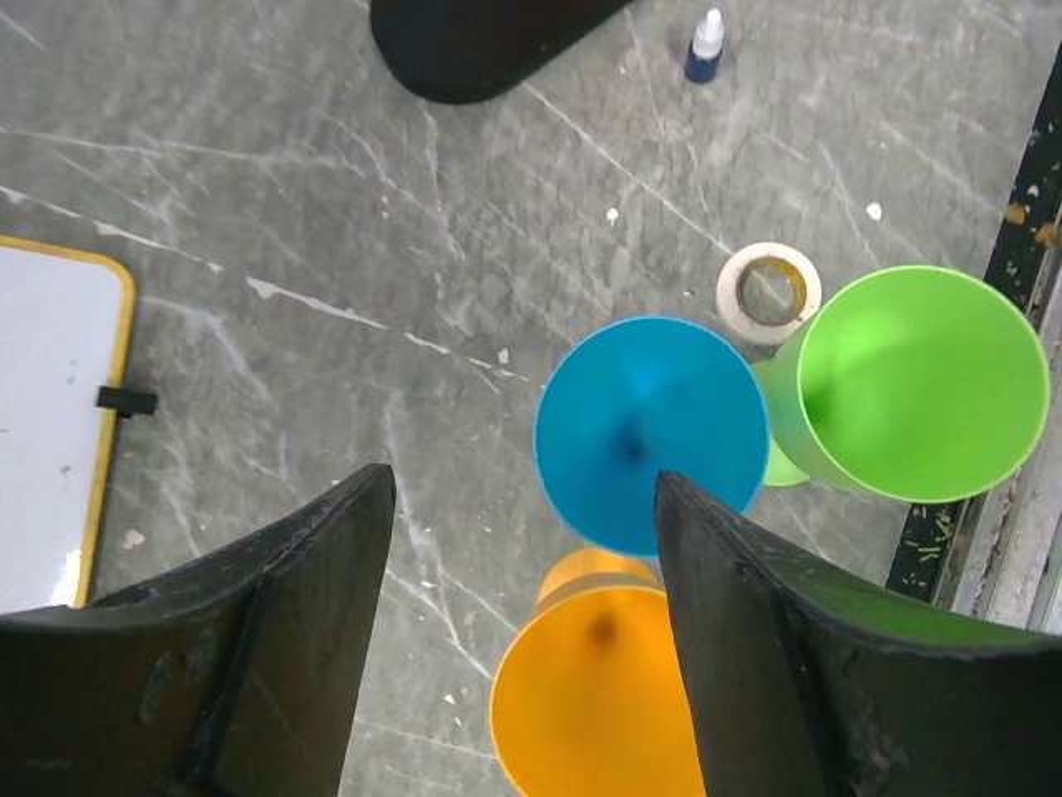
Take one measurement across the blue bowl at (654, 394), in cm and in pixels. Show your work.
True size: about 8.4 cm
Edges: (543, 485), (753, 378)
Size in the image = sqrt((753 - 543)^2 + (485 - 378)^2) = 236 px
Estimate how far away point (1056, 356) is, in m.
0.38
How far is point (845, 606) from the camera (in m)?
0.08
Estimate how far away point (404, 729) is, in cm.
37.9
